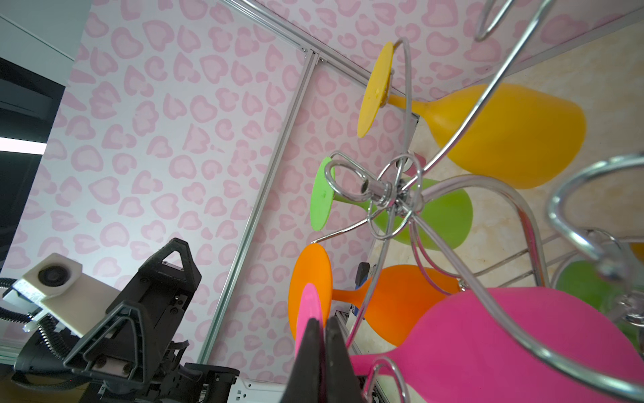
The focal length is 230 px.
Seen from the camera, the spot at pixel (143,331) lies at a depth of 0.19 m.
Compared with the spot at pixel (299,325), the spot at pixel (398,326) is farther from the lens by 0.11 m.
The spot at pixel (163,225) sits 0.66 m from the camera.
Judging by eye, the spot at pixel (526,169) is 0.20 m from the camera.
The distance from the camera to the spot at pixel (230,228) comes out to 0.71 m.
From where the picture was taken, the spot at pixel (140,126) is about 0.62 m away.
